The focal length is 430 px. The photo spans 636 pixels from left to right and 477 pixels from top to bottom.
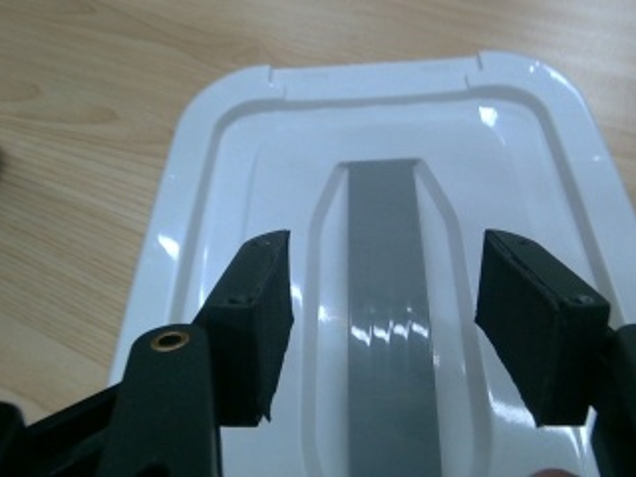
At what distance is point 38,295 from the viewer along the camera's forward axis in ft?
0.548

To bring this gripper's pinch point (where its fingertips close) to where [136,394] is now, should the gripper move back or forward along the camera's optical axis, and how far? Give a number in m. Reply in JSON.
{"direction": "back", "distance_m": 0.054}

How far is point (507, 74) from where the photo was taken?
0.590ft

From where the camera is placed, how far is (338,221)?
0.156 metres

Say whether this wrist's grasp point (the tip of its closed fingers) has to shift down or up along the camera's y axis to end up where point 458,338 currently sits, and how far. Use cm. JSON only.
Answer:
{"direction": "down", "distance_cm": 2.6}

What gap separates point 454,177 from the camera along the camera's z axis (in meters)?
0.166

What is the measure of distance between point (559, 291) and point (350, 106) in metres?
0.136

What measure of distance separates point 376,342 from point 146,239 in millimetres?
90

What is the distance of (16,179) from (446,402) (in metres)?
0.198

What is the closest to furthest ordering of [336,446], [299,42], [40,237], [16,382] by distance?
[336,446], [16,382], [40,237], [299,42]

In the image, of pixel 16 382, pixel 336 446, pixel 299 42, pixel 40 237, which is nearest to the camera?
pixel 336 446

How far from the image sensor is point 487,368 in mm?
131

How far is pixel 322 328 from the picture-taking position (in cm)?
13.8

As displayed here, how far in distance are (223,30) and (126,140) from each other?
8.0 cm

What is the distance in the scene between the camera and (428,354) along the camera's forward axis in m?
0.128

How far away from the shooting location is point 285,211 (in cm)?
16.2

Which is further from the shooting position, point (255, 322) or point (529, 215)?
point (529, 215)

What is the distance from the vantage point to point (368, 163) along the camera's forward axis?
0.165 metres

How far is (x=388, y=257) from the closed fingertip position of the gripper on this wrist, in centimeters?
3.4

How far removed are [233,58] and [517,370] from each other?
199 millimetres

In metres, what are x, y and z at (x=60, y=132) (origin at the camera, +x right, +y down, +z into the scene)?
(-0.118, -0.049, 0.208)

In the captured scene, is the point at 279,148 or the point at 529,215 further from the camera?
the point at 279,148

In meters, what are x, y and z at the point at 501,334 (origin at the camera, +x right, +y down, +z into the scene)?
(0.036, 0.019, 0.082)

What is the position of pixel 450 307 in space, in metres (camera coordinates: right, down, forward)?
(0.045, 0.023, 0.143)

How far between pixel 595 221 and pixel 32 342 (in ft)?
0.664

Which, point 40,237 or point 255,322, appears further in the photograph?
point 40,237

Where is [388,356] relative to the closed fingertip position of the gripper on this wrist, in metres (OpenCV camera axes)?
(0.004, 0.029, 0.018)
